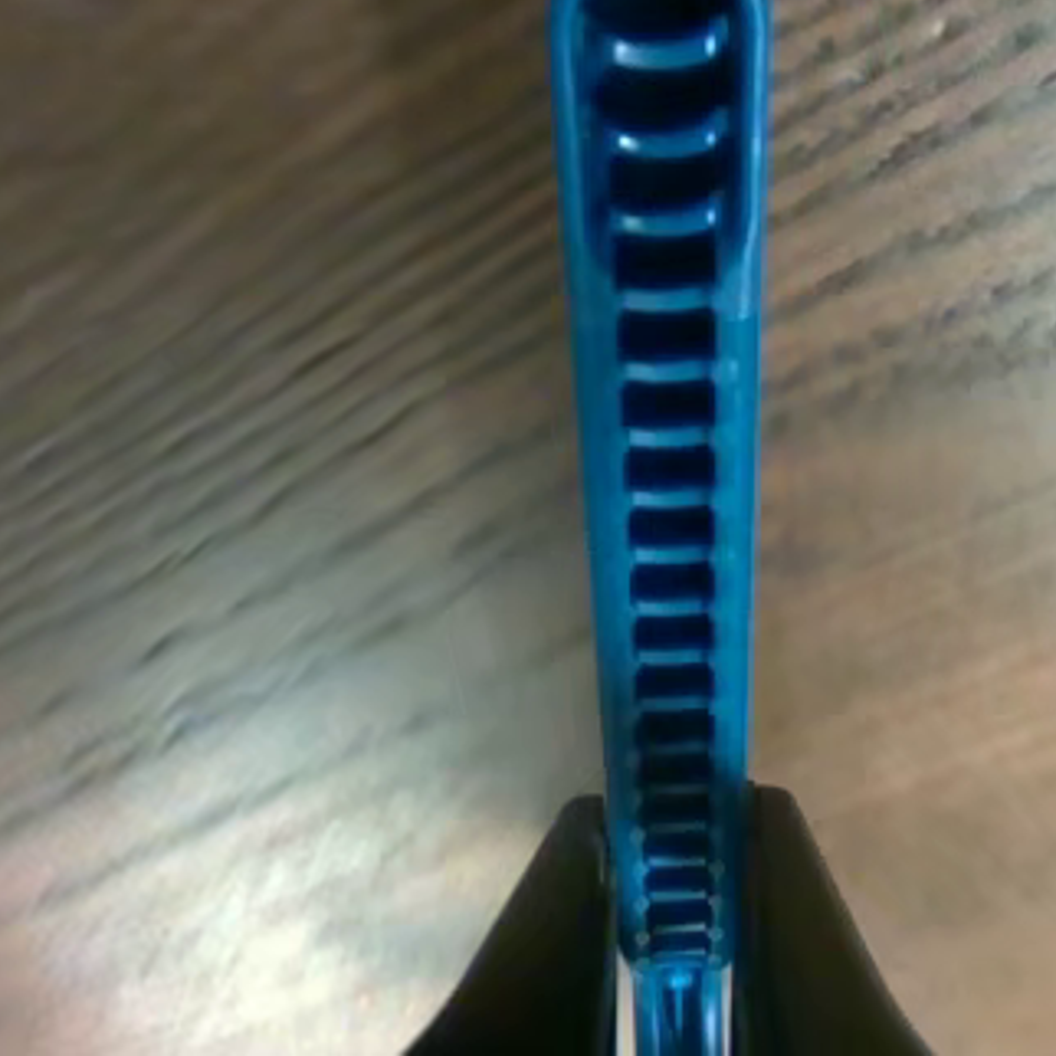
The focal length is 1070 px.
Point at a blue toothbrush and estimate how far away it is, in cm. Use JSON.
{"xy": [660, 34], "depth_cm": 6.0}
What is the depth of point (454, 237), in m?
0.073
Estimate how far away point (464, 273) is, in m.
0.075
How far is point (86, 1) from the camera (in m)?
0.066
